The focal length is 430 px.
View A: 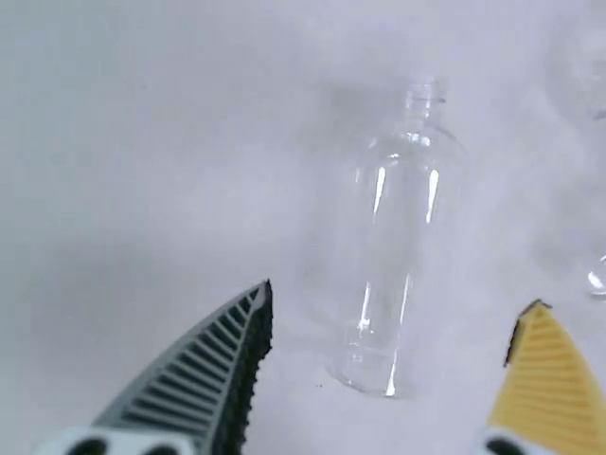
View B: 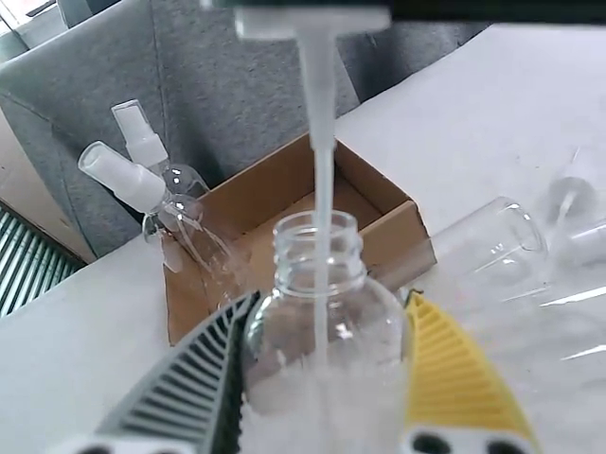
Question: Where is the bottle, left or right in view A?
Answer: Right

